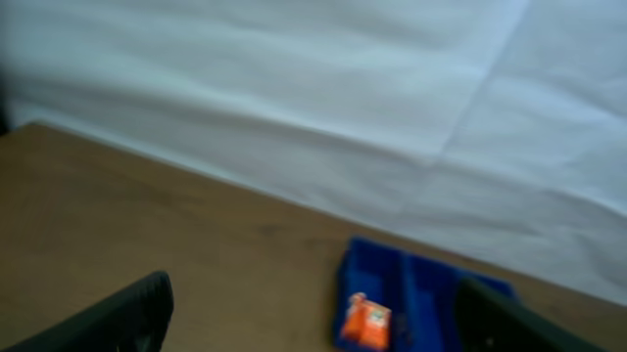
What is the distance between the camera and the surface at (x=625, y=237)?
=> 0.597 m
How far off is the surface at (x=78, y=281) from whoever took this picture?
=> 0.436 m
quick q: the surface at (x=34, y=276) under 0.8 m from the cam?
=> yes
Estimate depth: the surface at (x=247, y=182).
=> 0.661 m
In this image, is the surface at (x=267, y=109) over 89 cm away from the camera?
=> no
